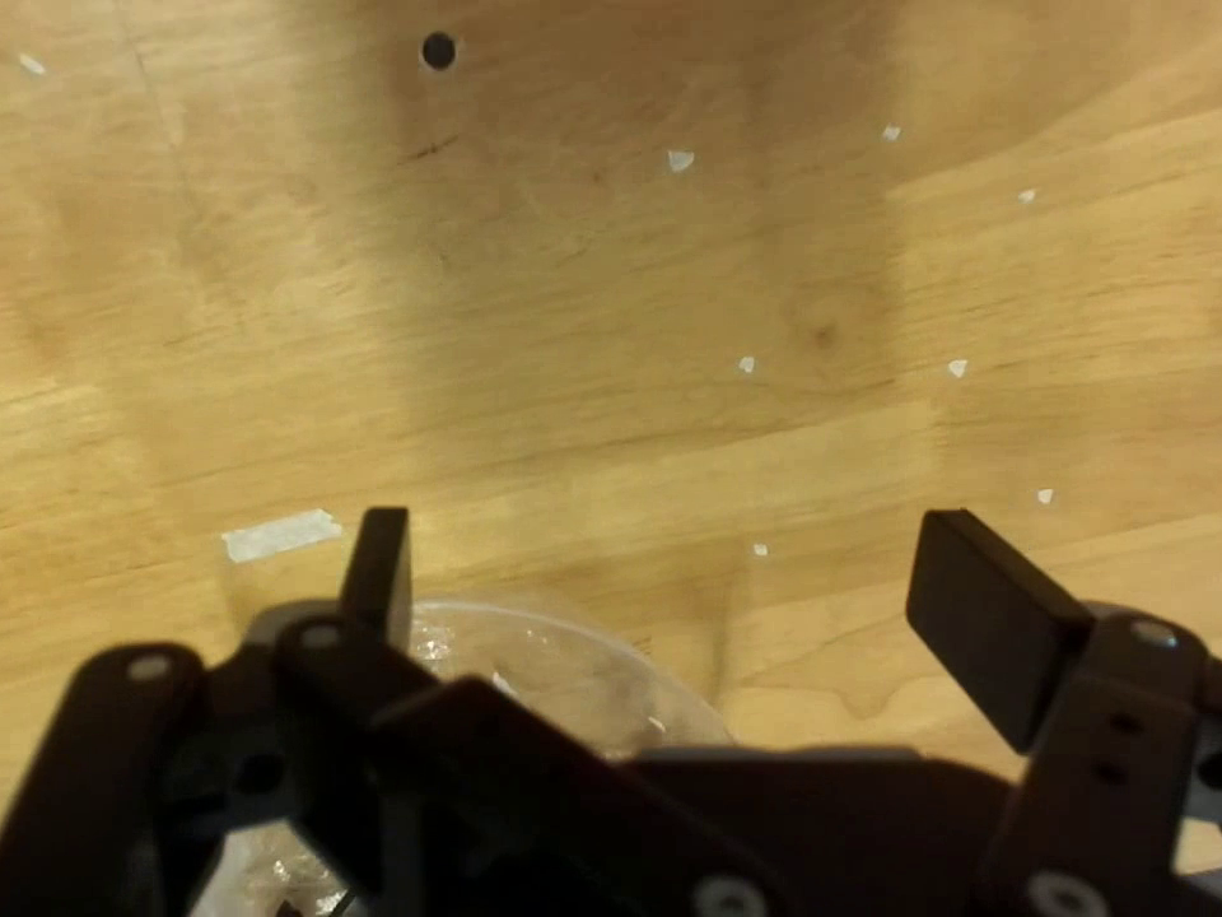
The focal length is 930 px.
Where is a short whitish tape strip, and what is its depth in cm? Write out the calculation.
Position in the image: (279, 536)
Edge pixels: (226, 550), (335, 521)
Apparent size = sqrt((335 - 226)^2 + (550 - 521)^2) = 113 px
True size ≈ 4.1 cm
Depth = focal length * true size / apparent size = 930 * 4.1 / 113 = 33.7 cm
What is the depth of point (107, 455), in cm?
31.6
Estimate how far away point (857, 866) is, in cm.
8.1
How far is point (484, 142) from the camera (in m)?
0.274
